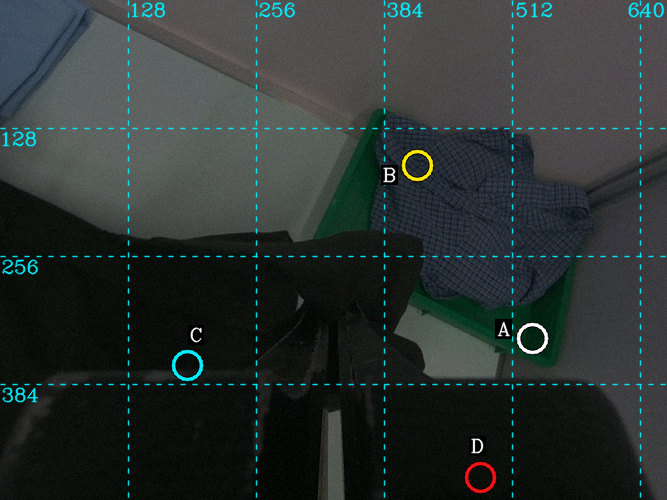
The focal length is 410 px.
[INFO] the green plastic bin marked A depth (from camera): 59.5 cm
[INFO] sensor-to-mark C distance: 47.8 cm
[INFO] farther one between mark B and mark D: mark B
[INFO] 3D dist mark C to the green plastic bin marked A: 47.8 cm
